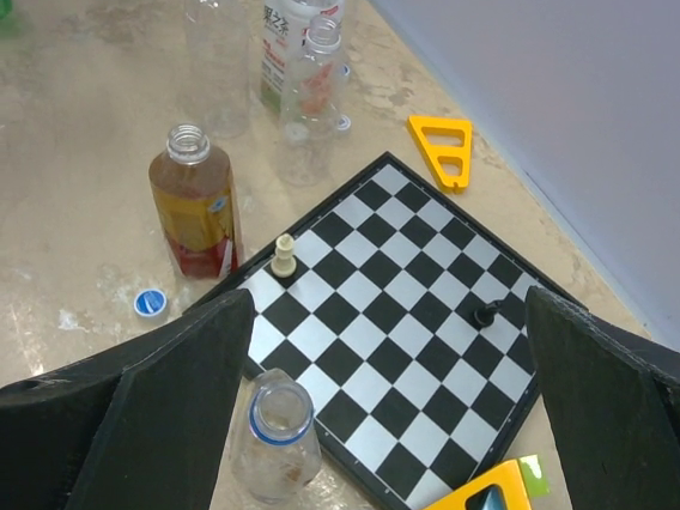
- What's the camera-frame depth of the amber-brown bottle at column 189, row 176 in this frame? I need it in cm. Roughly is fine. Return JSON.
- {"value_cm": 36}
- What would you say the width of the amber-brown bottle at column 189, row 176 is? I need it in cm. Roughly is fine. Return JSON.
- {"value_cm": 6}
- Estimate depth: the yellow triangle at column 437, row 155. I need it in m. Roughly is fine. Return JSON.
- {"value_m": 0.64}
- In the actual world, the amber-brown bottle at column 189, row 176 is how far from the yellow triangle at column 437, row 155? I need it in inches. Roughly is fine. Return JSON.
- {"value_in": 14}
